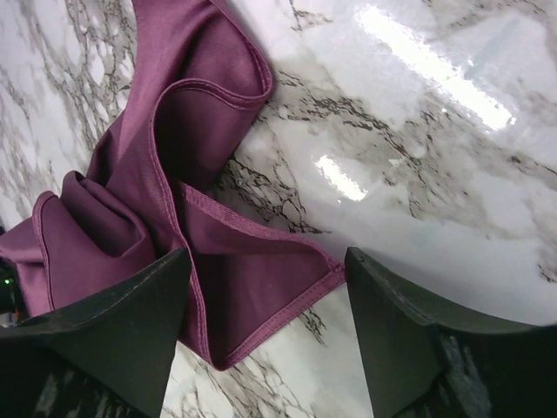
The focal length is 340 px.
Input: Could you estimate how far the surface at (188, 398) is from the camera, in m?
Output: 0.261 m
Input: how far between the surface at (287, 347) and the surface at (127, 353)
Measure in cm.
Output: 11.6 cm
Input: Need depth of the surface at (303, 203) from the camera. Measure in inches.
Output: 6.5 in
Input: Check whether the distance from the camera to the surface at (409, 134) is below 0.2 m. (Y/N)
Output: Y
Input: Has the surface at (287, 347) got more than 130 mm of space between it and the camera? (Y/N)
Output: Y
